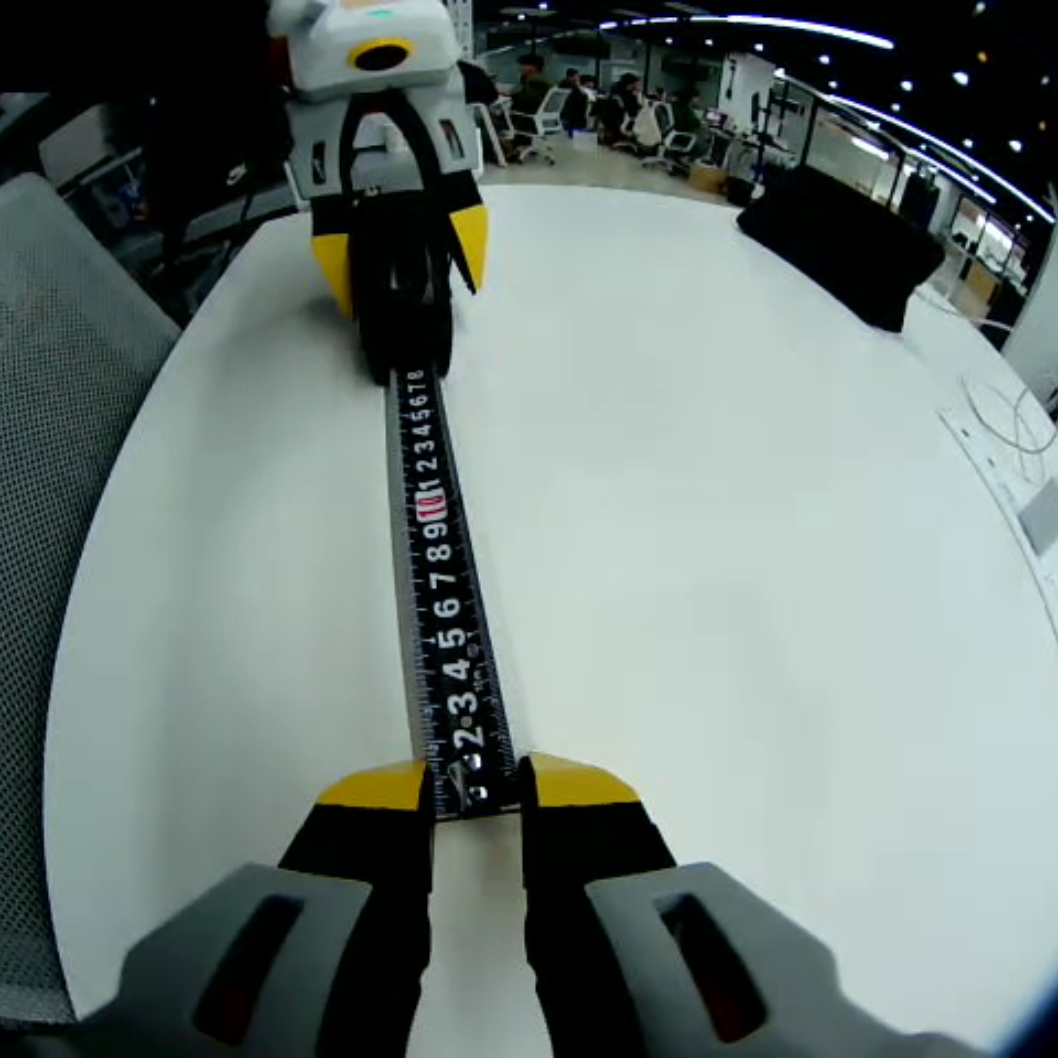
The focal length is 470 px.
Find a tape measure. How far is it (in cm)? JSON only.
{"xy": [452, 677], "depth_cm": 13.0}
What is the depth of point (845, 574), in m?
0.154
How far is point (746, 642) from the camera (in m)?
0.143
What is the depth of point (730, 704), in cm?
13.1
